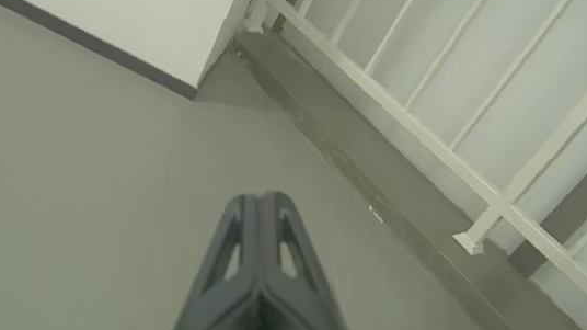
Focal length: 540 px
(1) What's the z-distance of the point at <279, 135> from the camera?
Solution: 5.0 feet
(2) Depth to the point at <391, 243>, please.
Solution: 4.3 feet
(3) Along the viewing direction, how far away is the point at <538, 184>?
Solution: 4.0 feet
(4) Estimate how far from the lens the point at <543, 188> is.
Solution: 4.0 feet
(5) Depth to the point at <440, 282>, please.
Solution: 4.1 feet
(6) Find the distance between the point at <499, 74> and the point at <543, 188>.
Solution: 0.9 feet
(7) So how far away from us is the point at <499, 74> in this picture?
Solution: 4.1 feet
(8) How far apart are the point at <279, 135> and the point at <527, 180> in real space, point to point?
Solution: 2.1 feet
